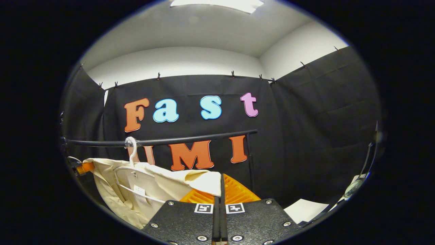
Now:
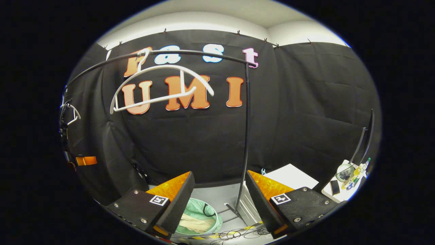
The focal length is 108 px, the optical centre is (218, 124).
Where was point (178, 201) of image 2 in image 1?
on the gripper
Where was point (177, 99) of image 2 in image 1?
[181, 161]
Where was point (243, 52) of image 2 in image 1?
[241, 100]
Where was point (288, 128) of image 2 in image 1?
[296, 168]
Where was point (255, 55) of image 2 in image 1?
[253, 100]
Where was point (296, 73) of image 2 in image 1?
[296, 110]
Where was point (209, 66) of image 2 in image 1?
[209, 124]
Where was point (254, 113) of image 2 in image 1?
[260, 163]
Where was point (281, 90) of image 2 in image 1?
[284, 132]
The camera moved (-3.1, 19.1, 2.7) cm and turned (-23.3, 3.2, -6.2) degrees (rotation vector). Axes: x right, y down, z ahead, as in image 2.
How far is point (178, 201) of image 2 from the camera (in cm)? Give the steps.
Match in image 1: it moves with the camera, so can't triangulate
Depth by eye ≈ 7.2 cm
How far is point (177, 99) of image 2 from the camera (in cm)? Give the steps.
Match in image 1: (181, 161)
Lens distortion: too large to triangulate
Depth by eye ≈ 82.7 cm
